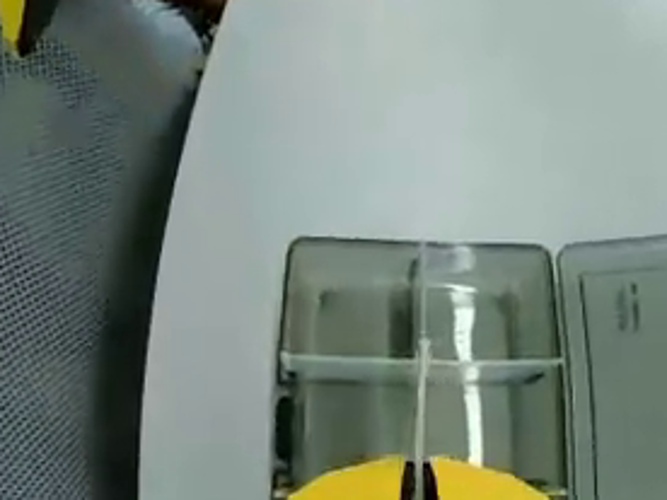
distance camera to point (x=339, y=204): 279 mm
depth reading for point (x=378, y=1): 342 mm
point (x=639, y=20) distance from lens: 331 mm
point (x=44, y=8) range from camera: 127 mm
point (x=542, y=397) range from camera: 199 mm
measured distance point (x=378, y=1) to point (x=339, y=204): 172 mm
